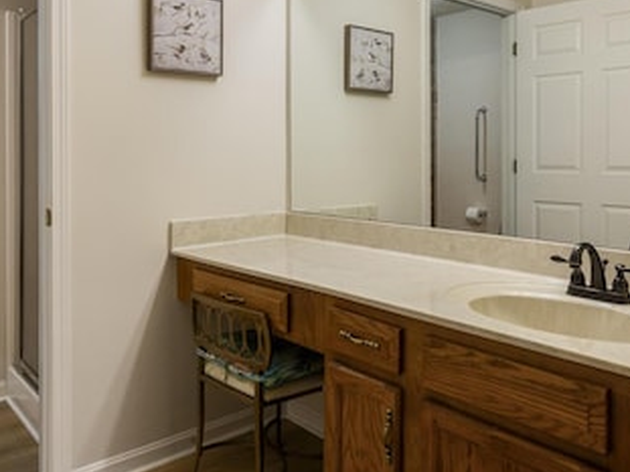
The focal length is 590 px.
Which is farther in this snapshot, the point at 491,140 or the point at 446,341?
the point at 491,140

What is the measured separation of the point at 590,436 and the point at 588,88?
39.7 inches

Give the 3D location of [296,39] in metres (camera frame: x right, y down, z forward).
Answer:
(-0.08, -0.86, 2.48)

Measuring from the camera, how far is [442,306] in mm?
1443

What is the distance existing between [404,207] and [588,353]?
115 centimetres

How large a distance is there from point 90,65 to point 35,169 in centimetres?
88

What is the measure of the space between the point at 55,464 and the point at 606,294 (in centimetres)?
180

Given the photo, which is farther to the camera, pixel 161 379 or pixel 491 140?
pixel 161 379

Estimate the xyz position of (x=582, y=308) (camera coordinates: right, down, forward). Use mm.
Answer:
(672, 175, 1535)

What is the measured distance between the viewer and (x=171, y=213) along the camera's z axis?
88.7 inches

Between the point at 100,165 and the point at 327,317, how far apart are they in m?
0.99

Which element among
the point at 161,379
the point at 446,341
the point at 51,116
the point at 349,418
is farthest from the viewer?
the point at 161,379

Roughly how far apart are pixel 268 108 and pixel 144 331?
3.36ft

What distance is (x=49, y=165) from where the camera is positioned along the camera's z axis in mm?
1933

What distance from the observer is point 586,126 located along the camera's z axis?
1707 millimetres

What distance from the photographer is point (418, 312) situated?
1409 millimetres

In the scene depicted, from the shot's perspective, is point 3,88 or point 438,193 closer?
point 438,193

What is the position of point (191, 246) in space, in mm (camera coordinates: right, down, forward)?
(-481, 30, 2298)

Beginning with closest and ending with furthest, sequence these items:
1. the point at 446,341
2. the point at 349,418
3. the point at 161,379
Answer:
the point at 446,341
the point at 349,418
the point at 161,379

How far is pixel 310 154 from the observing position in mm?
2516

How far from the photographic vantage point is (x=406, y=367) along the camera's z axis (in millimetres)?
1473

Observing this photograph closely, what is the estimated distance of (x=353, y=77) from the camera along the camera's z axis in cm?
235

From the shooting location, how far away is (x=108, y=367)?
218 cm
